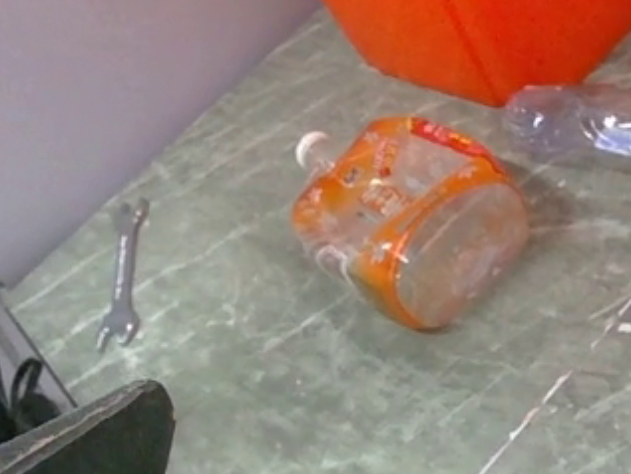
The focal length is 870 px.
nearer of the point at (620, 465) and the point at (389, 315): the point at (620, 465)
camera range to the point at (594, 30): 59.2 centimetres
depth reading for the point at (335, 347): 55.3 centimetres
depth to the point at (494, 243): 50.3 centimetres
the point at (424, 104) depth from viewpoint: 67.7 centimetres
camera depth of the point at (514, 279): 51.2 centimetres
